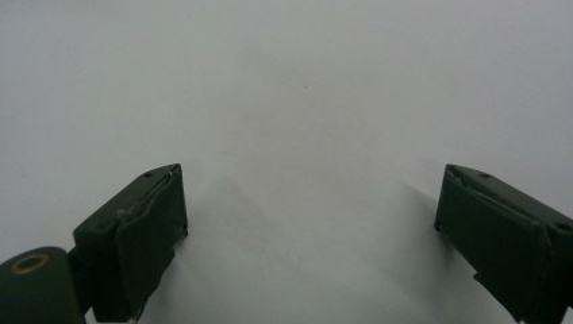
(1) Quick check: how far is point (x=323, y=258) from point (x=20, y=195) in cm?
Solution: 11
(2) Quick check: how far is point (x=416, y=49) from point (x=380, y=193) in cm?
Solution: 8
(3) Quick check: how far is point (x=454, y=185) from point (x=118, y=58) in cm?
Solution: 15
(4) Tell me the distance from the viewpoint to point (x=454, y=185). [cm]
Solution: 8
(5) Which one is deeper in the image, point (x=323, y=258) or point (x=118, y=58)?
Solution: point (x=118, y=58)
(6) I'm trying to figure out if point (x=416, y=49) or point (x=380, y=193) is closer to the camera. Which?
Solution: point (x=380, y=193)
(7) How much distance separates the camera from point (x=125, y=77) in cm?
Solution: 13
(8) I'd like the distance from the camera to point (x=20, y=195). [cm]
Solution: 11
